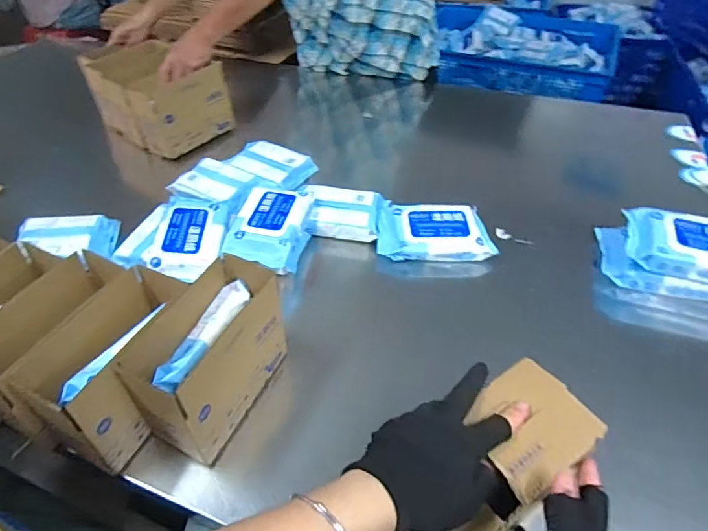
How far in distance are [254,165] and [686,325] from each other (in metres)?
0.749

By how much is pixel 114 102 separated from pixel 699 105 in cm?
249.8

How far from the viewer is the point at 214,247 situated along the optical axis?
0.703 metres

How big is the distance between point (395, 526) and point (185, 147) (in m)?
0.841

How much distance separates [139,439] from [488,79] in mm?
2161

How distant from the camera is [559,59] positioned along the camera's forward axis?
2.250 metres

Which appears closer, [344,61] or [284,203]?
[284,203]

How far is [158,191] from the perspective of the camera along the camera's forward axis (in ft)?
3.225

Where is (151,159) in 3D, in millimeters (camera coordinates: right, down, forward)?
(-442, -230, 973)

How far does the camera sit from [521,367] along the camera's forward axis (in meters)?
0.483

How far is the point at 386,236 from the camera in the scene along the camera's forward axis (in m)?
0.786

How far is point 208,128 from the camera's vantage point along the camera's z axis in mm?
993

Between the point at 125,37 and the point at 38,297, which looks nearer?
the point at 38,297

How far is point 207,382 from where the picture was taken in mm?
489

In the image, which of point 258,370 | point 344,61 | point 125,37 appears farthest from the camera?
point 344,61

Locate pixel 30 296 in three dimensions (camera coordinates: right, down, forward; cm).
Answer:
(-38.9, 3.8, 53.3)

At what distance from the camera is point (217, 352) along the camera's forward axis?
490 millimetres

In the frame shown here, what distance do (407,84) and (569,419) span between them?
103.7 centimetres

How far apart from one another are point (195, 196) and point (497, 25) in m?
2.307

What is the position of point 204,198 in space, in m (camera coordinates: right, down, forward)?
(-0.266, -0.118, 0.806)

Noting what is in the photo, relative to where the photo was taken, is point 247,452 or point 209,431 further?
point 247,452

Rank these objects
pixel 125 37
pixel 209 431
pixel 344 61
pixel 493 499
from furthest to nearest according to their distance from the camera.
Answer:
pixel 344 61
pixel 125 37
pixel 209 431
pixel 493 499

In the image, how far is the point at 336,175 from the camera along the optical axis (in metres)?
1.425
